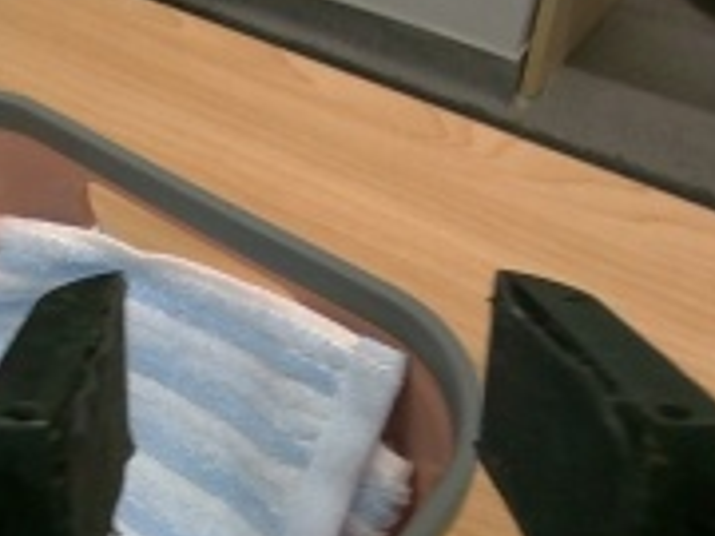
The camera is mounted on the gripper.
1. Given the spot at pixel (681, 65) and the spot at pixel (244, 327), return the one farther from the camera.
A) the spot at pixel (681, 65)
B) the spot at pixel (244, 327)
A
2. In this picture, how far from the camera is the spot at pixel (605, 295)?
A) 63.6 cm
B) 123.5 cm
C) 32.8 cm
C
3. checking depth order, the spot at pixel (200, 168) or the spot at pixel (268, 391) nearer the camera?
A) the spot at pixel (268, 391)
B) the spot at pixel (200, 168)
A
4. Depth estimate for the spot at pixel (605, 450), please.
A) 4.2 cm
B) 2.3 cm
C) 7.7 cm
C
